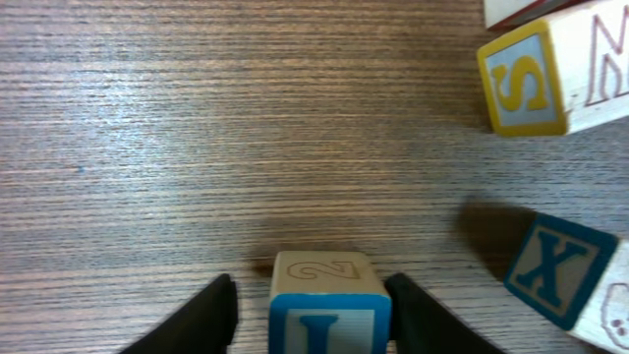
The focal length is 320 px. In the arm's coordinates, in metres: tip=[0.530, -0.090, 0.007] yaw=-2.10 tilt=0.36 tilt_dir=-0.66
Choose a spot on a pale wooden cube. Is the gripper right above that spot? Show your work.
Pale wooden cube: at (330, 300)
Spot straight below the gripper: (312, 290)
Offset right in the image ≈ 0.004 m
Offset up in the image ≈ 0.005 m, ignoring height (the point only appears below the landing spot because of the viewpoint)
Image right, in the arm's axes = (cos(yaw), sin(yaw)) = (cos(-2.10), sin(-2.10)) = (-0.505, -0.863)
Image up, in the arm's axes = (-sin(yaw), cos(yaw)) = (0.863, -0.505)
Move = offset right × image right + offset up × image up = 0.004 × (-0.505, -0.863) + 0.005 × (0.863, -0.505) = (0.002, -0.006) m
New position = tip + move = (0.530, -0.090) + (0.002, -0.006) = (0.532, -0.096) m
Length of the move = √(0.002² + (-0.006)²) = 0.006 m
Lined up (within 0.02 m)? 0.006 < 0.02, so yes
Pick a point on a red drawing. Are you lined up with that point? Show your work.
Red drawing: at (302, 270)
Spot straight below the gripper: (312, 290)
Offset right in the image ≈ -0.003 m
Offset up in the image ≈ 0.007 m
Image right, in the arm's axes = (cos(yaw), sin(yaw)) = (cos(-2.10), sin(-2.10)) = (-0.505, -0.863)
Image up, in the arm's axes = (-sin(yaw), cos(yaw)) = (0.863, -0.505)
Move = offset right × image right + offset up × image up = -0.003 × (-0.505, -0.863) + 0.007 × (0.863, -0.505) = (0.008, -0.001) m
New position = tip + move = (0.530, -0.090) + (0.008, -0.001) = (0.538, -0.091) m
Length of the move = √(0.008² + (-0.001)²) = 0.008 m
Lined up (within 0.02 m)? 0.008 < 0.02, so yes
